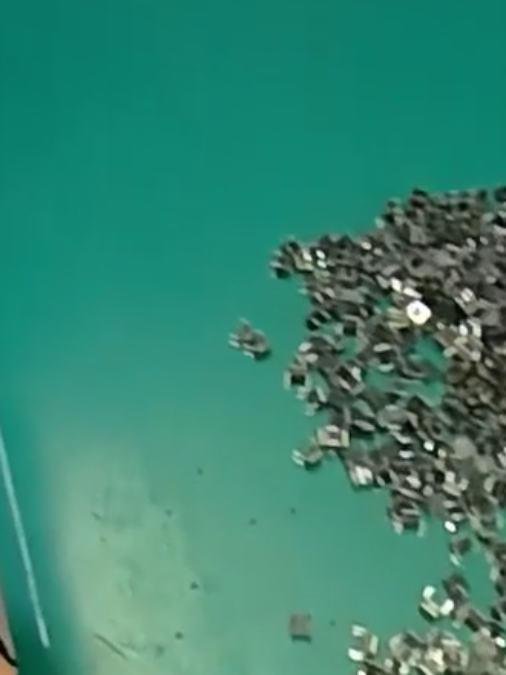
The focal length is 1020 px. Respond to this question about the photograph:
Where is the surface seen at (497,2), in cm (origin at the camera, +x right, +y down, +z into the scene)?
(11.9, -16.2, 50.2)

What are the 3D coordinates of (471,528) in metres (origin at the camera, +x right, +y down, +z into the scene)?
(0.067, 0.059, 0.309)

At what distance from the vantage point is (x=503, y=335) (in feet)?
1.118

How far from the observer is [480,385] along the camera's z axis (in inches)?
13.15

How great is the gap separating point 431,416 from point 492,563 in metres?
0.051

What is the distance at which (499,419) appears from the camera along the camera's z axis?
32.7 cm

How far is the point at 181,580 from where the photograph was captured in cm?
30.1

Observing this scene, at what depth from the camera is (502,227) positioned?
36.4 cm

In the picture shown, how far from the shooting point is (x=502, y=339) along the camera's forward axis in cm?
34.0

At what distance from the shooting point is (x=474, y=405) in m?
0.331

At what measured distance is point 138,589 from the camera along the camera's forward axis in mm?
300

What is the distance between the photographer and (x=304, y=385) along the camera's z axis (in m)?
0.335

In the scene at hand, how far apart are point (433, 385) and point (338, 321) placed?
0.128ft

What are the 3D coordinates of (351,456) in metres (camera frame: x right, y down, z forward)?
(0.031, 0.038, 0.321)
